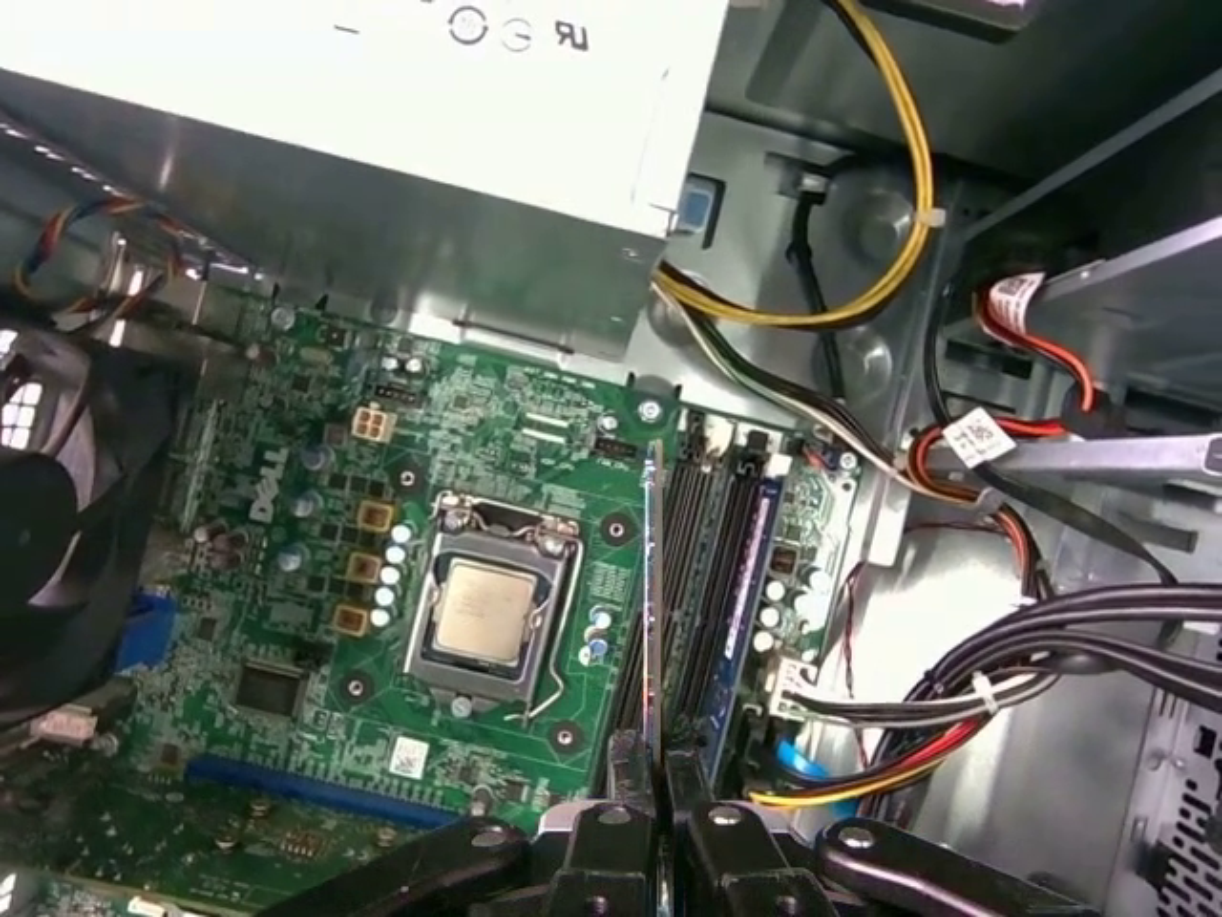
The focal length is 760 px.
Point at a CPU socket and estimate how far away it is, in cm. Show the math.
Position in the image: (503, 562)
Endpoints: (470, 696), (513, 508)
Size in the image = √((513 − 470)² + (696 − 508)²) = 193 px
Real size ≈ 6.6 cm
Distance from the camera = focal length × real size / size in the image = 760 × 6.6 / 193 = 26.0 cm
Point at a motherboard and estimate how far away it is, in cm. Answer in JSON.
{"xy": [379, 648], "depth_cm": 26.4}
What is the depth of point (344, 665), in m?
0.263
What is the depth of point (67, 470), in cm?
18.5
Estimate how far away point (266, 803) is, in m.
0.238
